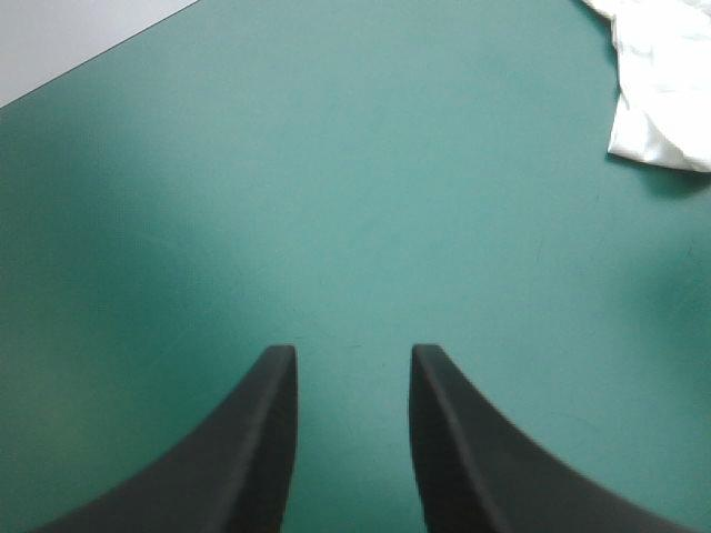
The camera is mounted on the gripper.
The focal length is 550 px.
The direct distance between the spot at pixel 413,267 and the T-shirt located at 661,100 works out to 26.6 cm.
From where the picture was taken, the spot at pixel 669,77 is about 49.2 cm away.
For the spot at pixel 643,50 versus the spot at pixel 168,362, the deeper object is the spot at pixel 643,50.
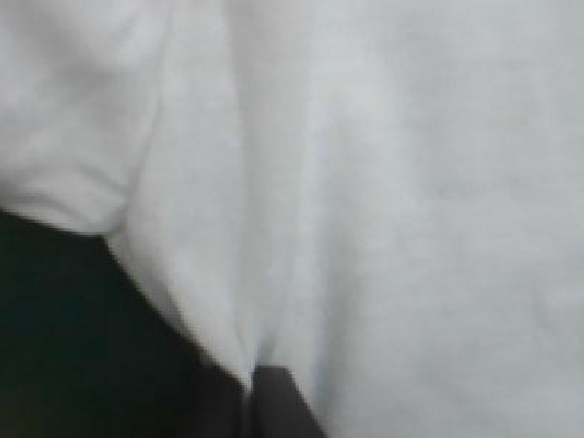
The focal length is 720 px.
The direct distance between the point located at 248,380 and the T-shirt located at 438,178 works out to 4.5 cm.
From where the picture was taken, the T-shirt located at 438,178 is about 12.1 cm away.
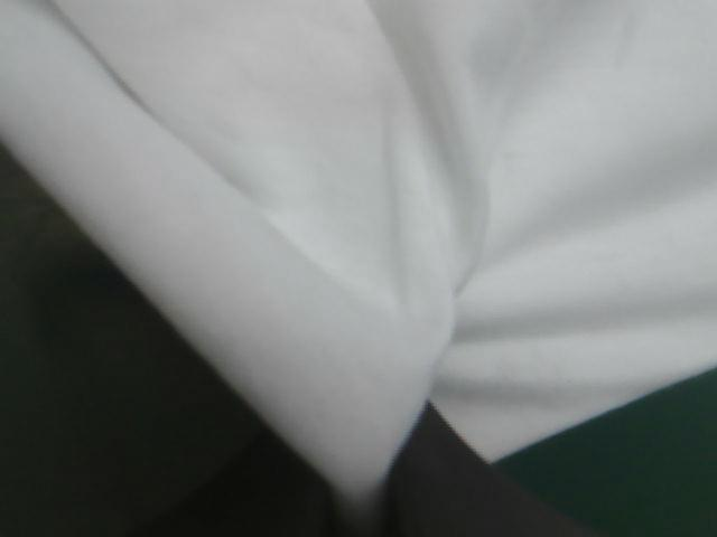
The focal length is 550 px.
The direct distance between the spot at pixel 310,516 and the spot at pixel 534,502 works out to 2.6 cm.
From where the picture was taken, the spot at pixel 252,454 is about 7.6 cm away.
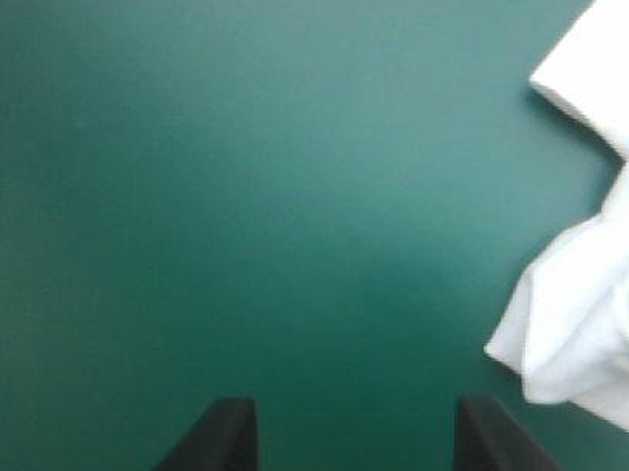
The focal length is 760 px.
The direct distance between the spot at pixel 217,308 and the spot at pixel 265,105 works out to 5.3 cm.
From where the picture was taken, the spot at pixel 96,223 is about 20.1 cm away.
